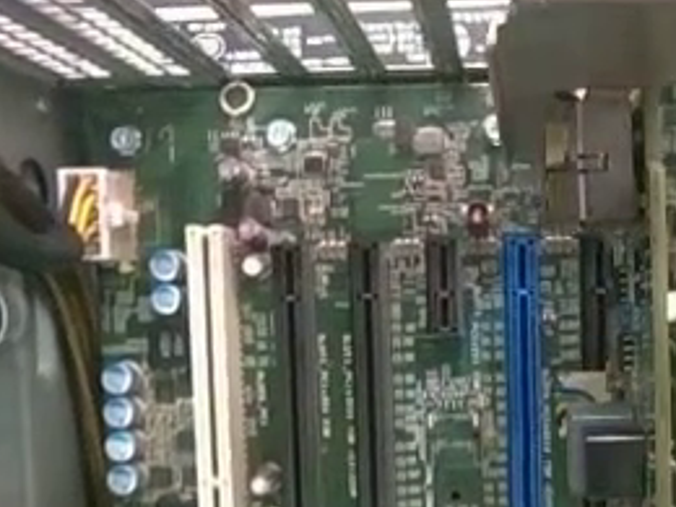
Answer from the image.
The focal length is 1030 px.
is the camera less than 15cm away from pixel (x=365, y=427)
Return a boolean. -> false
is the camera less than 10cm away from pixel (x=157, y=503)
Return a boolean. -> false
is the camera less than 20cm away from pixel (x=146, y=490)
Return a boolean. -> false
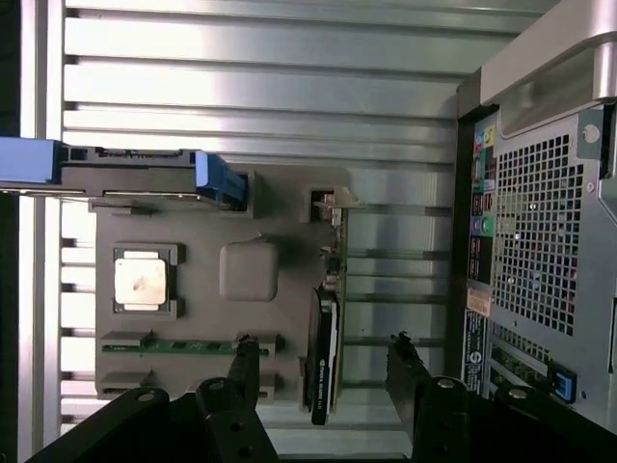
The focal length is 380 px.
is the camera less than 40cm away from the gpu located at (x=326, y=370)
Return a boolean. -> true
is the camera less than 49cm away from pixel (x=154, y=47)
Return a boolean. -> true
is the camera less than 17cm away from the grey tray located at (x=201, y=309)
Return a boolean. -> false
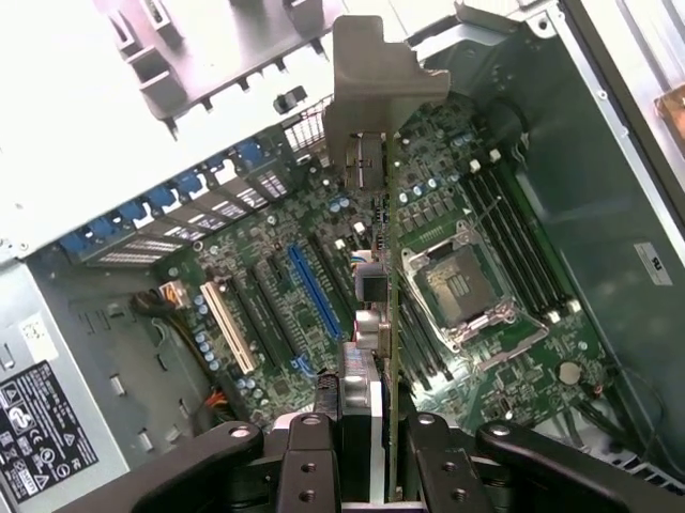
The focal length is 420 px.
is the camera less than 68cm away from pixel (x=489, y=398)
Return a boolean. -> true
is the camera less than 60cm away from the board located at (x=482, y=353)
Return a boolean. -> true
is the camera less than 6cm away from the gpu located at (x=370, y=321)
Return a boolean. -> false
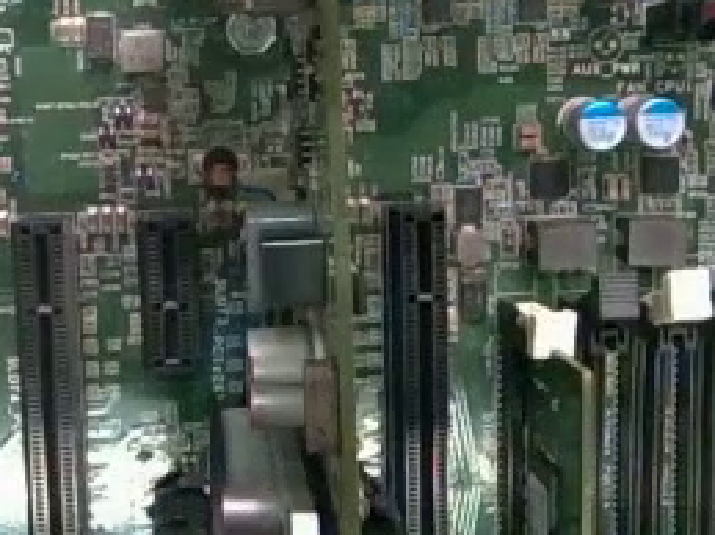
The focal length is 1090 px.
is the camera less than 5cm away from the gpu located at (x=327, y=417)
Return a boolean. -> false
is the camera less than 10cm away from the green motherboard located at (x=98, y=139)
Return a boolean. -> false
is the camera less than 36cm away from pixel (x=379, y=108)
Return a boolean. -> true
